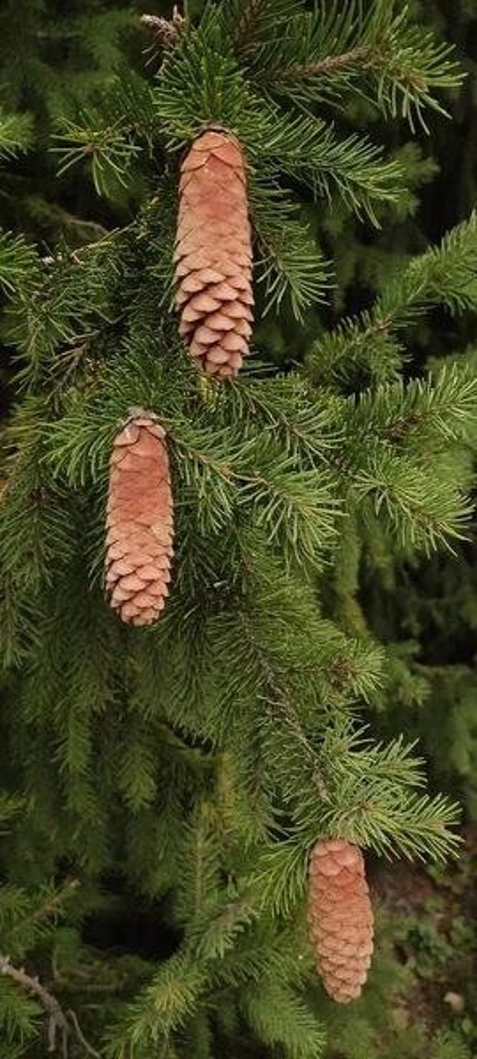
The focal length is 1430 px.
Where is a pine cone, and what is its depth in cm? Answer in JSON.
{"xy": [214, 255], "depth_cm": 63.4}
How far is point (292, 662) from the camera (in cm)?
79.1
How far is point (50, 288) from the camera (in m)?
0.764
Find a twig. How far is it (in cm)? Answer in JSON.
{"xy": [325, 64], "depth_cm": 67.5}
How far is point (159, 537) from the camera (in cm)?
67.4
